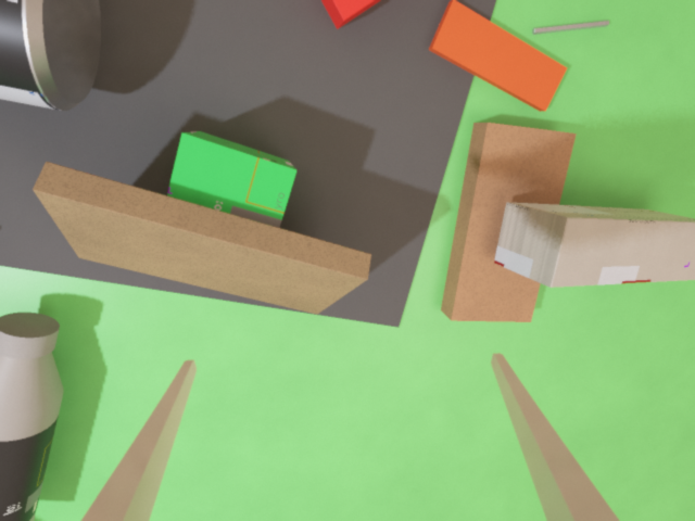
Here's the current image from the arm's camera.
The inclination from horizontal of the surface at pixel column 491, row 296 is 0 degrees.
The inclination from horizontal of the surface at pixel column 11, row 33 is 17 degrees.
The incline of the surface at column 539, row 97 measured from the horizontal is 0 degrees.
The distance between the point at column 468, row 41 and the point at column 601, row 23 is 9.3 cm.
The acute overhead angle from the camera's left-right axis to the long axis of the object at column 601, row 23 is 7 degrees.
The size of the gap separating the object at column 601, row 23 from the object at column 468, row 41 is 0.9 cm.
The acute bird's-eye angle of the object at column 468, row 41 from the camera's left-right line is 24 degrees.
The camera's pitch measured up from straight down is 20 degrees.
